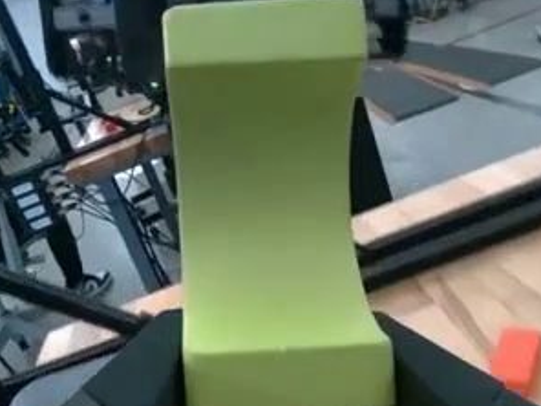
Operator: Which is closer: the spot at pixel (423, 70), the spot at pixel (432, 119)?
Robot: The spot at pixel (432, 119) is the nearer one.
Operator: What's the distance to the spot at pixel (435, 81) from the camera position?
Robot: About 4.28 m.
Operator: Out of the spot at pixel (286, 160) and the spot at pixel (454, 132), which one is the farther away?
Robot: That would be the spot at pixel (454, 132).
Operator: How far is the spot at pixel (454, 132) located from the spot at pixel (423, 70)?
Robot: That's roughly 1.49 m.
